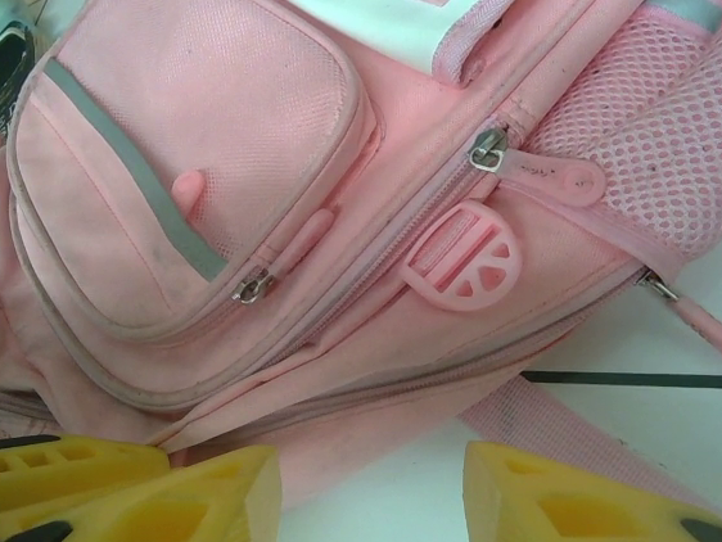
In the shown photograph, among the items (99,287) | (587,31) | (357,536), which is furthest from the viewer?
(99,287)

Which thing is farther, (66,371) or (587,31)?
(66,371)

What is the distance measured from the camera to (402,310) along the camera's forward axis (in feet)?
0.525

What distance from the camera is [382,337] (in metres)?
0.161

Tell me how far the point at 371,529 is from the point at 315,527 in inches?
0.94

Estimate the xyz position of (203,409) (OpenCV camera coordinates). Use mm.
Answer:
(-56, 49, 180)

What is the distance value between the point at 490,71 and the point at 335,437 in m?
0.131

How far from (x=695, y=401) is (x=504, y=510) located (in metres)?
0.116

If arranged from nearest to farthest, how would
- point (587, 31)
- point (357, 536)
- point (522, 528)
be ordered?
1. point (522, 528)
2. point (587, 31)
3. point (357, 536)

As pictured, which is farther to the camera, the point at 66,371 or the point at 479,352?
the point at 66,371

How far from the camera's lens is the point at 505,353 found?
0.518 feet

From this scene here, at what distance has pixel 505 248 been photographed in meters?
0.146

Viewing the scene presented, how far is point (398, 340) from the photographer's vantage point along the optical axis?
0.159 metres

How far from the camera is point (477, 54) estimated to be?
16.8cm

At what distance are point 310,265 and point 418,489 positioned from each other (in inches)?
3.45

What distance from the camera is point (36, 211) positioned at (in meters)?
0.250

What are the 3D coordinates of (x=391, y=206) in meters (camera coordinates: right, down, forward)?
(0.010, -0.020, 0.161)

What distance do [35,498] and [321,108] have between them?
15.2 centimetres

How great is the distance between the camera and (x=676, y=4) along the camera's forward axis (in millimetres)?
146

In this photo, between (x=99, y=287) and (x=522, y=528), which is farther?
(x=99, y=287)

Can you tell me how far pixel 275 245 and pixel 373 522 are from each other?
0.342ft

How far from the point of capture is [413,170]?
163 mm

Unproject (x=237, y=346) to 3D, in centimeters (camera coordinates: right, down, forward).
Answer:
(-4.5, 2.7, 18.2)
